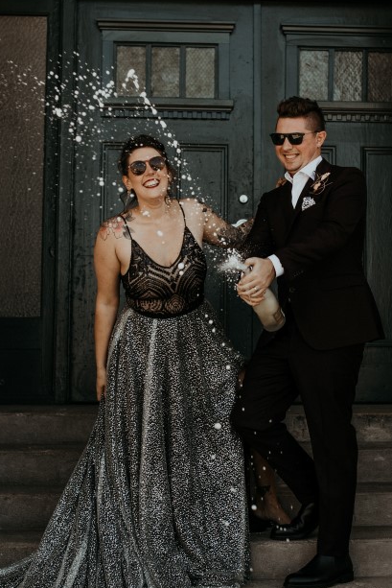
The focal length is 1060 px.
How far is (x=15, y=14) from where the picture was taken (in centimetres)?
656

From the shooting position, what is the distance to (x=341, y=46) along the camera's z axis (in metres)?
6.61

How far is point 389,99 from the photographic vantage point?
6.60 metres

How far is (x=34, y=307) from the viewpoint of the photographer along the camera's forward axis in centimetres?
648

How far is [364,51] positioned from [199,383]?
2.89 meters

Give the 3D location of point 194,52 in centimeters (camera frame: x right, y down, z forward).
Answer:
(-1, -151, 660)

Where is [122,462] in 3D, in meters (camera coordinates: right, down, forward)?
(-0.31, 0.72, 4.56)

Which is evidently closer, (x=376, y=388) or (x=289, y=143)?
(x=289, y=143)

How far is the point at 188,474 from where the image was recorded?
4.59 meters

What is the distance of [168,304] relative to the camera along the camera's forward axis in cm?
472

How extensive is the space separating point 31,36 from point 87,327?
1830 mm

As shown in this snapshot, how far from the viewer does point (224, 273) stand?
647cm

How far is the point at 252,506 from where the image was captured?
482 cm

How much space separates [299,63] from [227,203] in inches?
39.4

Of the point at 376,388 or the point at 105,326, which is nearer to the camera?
the point at 105,326

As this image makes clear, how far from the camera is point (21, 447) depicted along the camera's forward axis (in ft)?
17.6

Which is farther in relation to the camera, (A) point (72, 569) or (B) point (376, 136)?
(B) point (376, 136)

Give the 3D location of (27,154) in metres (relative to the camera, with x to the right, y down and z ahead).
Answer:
(-1.03, -0.85, 6.52)

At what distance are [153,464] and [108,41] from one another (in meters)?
3.09

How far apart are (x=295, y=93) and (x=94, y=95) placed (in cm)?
125

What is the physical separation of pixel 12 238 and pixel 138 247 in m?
2.02
